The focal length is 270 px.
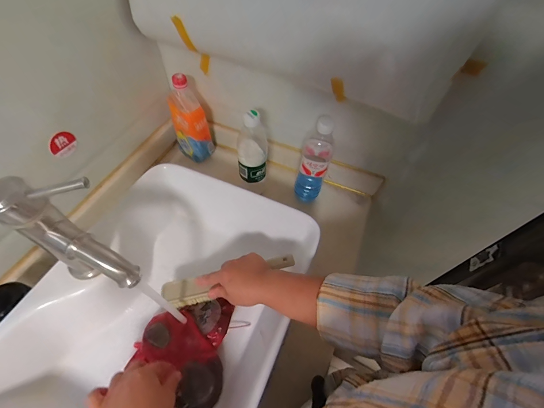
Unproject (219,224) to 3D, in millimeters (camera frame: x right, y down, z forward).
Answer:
(-110, 43, 560)

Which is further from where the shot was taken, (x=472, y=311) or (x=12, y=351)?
(x=12, y=351)

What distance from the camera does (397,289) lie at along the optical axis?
31.0cm

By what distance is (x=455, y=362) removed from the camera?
214 millimetres

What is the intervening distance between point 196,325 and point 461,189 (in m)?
0.56

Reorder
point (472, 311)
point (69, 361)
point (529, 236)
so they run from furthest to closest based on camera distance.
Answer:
1. point (69, 361)
2. point (529, 236)
3. point (472, 311)

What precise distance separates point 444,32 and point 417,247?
529 millimetres

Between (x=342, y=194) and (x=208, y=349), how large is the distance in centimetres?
44.6

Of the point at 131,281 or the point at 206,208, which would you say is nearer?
the point at 131,281

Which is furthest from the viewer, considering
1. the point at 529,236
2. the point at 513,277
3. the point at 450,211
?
the point at 450,211

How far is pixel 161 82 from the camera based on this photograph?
618 mm

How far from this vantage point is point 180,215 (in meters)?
0.59

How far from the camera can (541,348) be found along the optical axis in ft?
0.58

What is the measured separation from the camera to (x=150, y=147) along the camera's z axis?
2.136 feet

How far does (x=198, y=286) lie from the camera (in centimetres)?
44.4

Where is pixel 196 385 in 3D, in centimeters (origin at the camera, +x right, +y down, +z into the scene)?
(-10.9, 26.3, 38.7)

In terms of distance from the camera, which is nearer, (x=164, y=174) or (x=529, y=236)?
(x=529, y=236)

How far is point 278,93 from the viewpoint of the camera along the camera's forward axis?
556mm

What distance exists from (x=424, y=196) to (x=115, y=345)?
0.68 metres

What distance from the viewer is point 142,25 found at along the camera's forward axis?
481mm

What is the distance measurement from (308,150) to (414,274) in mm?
532

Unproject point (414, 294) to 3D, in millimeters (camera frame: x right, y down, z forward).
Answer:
(153, 97, 285)

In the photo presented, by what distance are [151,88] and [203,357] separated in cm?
56.1
